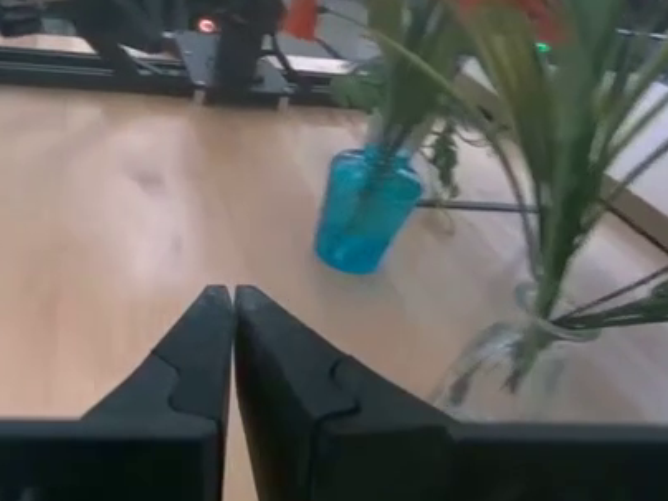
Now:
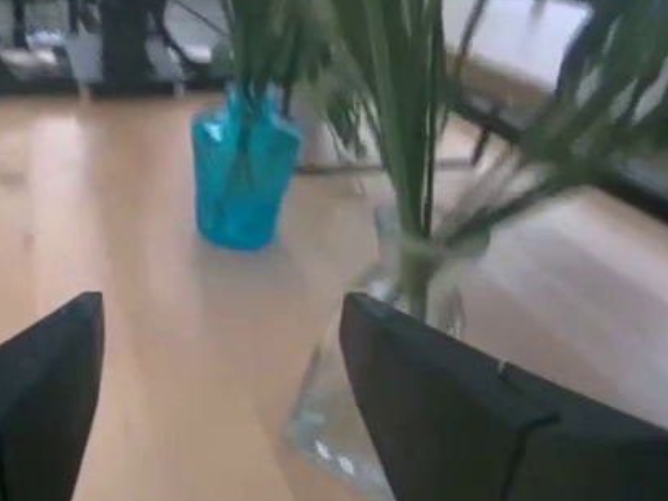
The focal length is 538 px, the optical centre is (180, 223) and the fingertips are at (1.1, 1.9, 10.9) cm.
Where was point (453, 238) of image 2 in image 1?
[574, 324]
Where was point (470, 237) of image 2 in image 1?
[593, 327]
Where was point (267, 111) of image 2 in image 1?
[397, 164]
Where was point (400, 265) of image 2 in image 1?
[528, 332]
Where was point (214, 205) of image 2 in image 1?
[333, 233]
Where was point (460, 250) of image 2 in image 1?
[579, 336]
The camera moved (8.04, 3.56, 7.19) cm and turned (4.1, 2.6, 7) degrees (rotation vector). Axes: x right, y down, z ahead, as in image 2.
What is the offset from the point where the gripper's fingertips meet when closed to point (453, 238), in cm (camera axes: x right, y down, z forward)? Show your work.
Same point in image 1: (574, 324)
Lens distortion: small
Without the rotation = (574, 324) rotated by (-4.1, -2.6, -7) degrees = (554, 314)
Parallax in x = 554 - 453 = 101 px
Pixels from centre = 554 - 180 = 374 px
Depth = (focal length * move right - pixels from centre * move ahead) / parallax = (538 * 8.04 - 374 * 7.19) / 101 = (4325.52 - 2689.06) / 101 = 1636.46 / 101 = 16.2 cm
Right of the camera = (x - centre x) * depth / focal length = (453 - 180) * 16.2 / 538 = 8.2 cm
Down from the camera = (y - centre y) * depth / focal length = (238 - 223) * 16.2 / 538 = 0.5 cm
From the fingertips = (right, down, depth) - fingertips = (8.2, 0.5, 16.2) - (1.1, 1.9, 10.9) = (7.1, -1.4, 5.3) cm
If I closed now, would that point be between the fingertips? no
